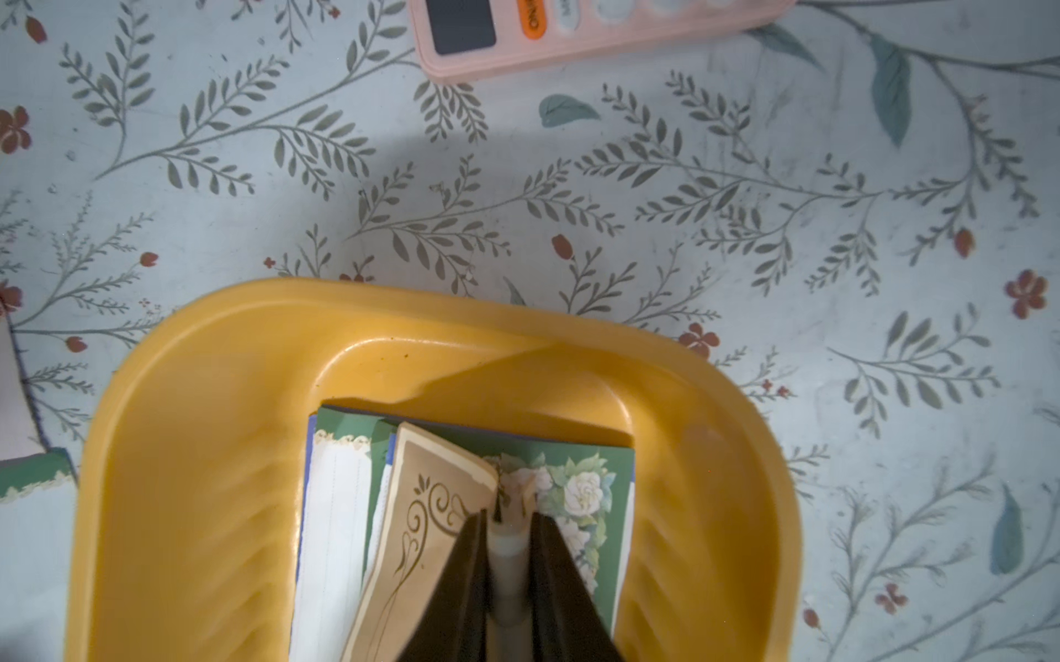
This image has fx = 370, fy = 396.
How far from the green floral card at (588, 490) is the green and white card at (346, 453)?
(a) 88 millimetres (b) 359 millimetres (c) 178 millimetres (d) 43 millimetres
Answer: a
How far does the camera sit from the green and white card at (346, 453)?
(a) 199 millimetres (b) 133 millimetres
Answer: b
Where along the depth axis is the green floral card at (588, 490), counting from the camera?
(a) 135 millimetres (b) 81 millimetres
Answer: a
